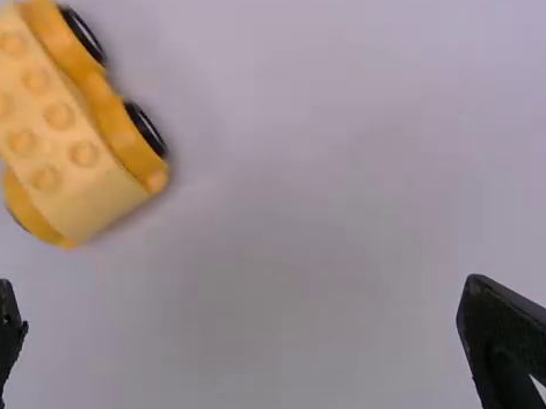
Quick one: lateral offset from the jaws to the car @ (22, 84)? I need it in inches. 3.1 in left
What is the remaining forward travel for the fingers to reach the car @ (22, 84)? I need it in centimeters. 8.3 cm
